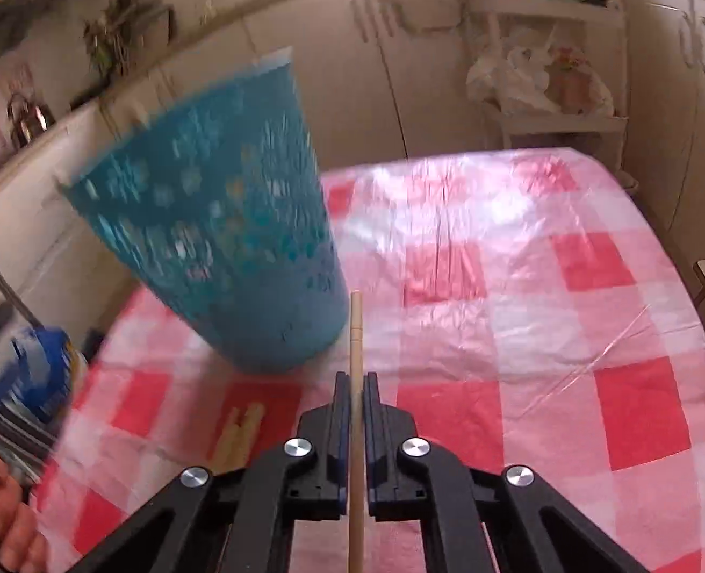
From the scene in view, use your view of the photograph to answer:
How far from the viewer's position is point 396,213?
0.931ft

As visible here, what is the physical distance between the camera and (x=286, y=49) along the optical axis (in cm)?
79.3

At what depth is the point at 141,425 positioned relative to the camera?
0.633 ft

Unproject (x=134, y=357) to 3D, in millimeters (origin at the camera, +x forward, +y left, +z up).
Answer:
(247, 198, -61)

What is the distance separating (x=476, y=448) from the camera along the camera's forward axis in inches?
5.35

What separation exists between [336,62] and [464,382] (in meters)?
0.967

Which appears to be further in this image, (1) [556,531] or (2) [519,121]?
(2) [519,121]

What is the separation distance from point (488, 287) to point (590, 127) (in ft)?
2.378

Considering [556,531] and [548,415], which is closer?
[556,531]

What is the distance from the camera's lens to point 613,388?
5.03 inches

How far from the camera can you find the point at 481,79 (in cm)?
59.6

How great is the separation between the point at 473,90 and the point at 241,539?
0.849 m

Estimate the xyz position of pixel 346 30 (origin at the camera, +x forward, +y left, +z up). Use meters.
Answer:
(0.730, 0.020, 0.727)

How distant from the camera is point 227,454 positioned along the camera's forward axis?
165mm

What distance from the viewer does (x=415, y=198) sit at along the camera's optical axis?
0.292 m

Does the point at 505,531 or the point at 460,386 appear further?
the point at 460,386

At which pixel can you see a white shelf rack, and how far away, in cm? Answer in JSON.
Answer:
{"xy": [562, 124], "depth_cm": 58.6}

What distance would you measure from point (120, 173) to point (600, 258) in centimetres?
28.0
